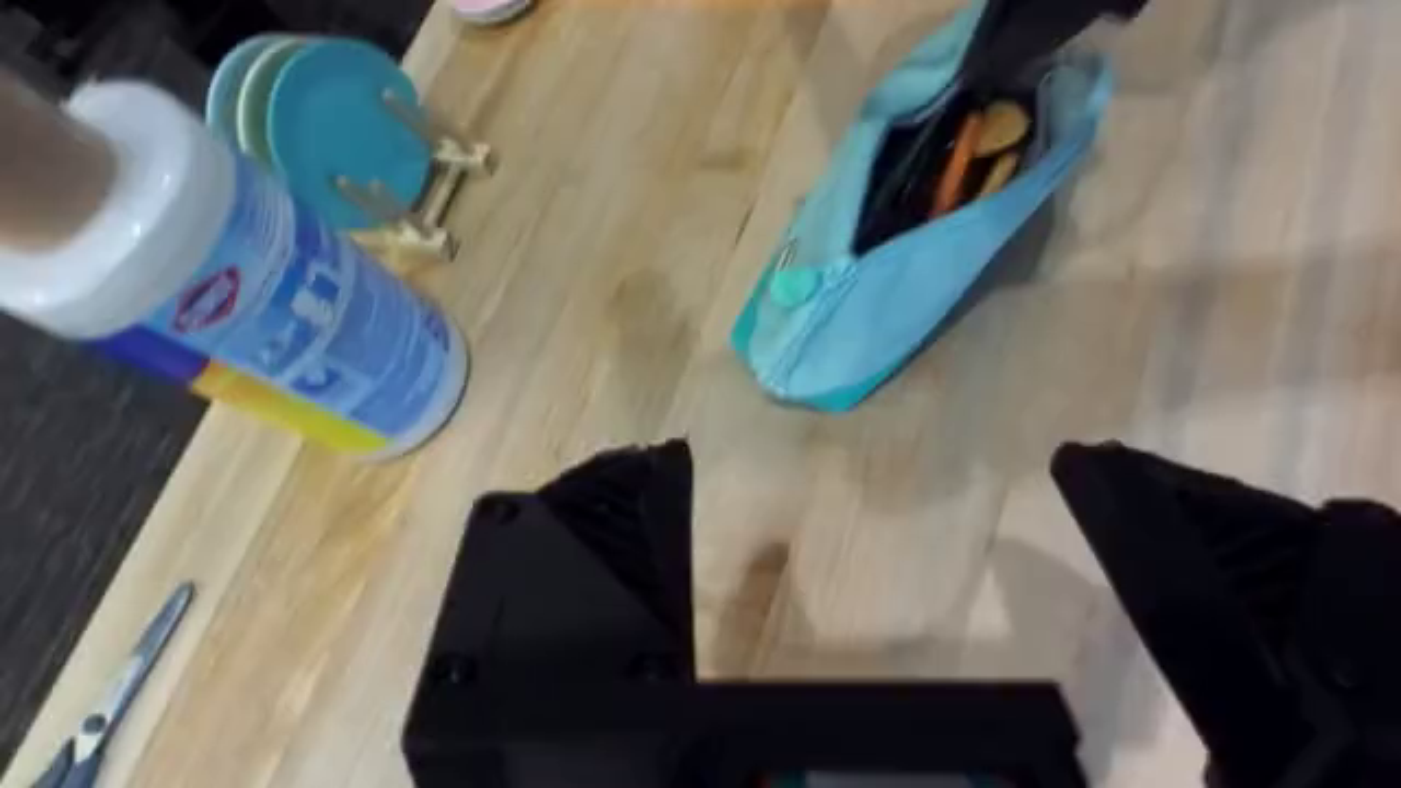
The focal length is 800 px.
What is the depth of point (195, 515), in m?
0.512
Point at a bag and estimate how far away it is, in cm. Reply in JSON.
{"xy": [848, 307], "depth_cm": 36.0}
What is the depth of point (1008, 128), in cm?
42.0
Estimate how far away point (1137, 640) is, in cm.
35.3
